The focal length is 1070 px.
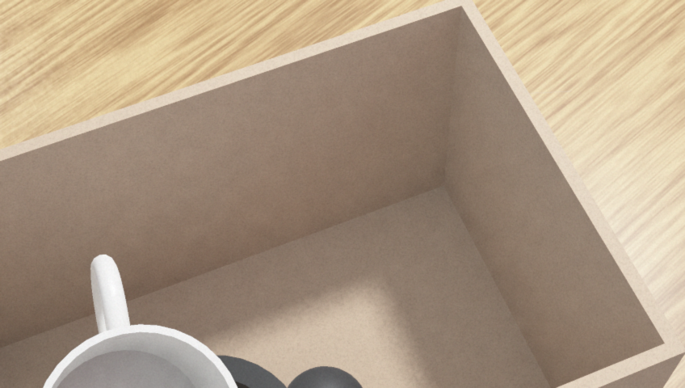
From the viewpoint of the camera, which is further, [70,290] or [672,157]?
[672,157]

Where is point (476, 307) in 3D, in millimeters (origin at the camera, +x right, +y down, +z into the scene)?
(77, 65, 613)

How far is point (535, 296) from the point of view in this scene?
558mm

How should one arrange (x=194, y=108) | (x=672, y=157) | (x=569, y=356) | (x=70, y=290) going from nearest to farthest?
(x=194, y=108) → (x=569, y=356) → (x=70, y=290) → (x=672, y=157)

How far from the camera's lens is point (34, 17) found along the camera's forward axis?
0.738 m

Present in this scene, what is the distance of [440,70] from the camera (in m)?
0.550

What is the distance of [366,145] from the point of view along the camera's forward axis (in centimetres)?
58.3

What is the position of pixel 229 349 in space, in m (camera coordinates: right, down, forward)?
(-0.064, 0.088, 0.605)

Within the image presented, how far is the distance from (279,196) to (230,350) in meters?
0.092

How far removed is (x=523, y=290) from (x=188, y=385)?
18.4 cm

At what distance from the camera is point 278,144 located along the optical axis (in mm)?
548

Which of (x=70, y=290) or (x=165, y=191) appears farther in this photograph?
(x=70, y=290)

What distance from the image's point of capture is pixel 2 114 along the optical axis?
69.7 cm

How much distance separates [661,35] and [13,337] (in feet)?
1.487

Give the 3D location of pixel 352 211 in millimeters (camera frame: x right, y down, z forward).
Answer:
(6, 10, 637)

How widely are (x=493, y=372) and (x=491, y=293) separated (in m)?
0.048

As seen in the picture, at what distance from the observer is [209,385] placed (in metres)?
0.483

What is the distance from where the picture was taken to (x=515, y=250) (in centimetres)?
56.3

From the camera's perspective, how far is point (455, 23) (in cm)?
52.1

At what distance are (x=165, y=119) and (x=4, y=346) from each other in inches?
7.87

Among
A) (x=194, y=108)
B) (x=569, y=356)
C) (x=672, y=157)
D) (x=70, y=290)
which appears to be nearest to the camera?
(x=194, y=108)

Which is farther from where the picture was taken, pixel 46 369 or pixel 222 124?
pixel 46 369

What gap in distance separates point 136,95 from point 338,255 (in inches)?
7.08
